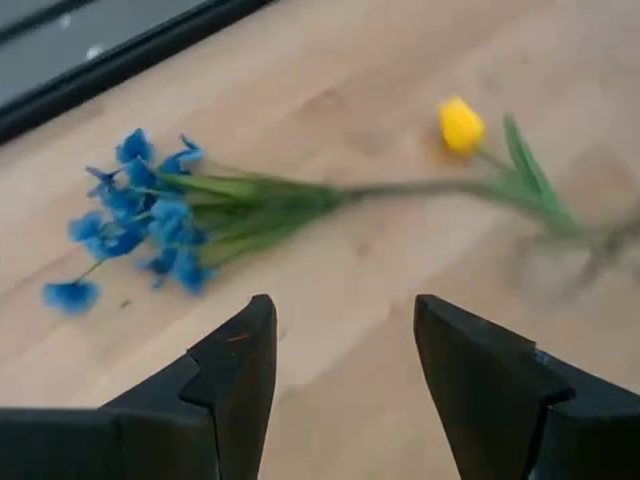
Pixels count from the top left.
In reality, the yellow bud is 31 millimetres wide.
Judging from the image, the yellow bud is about 45 millimetres long.
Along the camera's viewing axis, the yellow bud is 359 millimetres out.
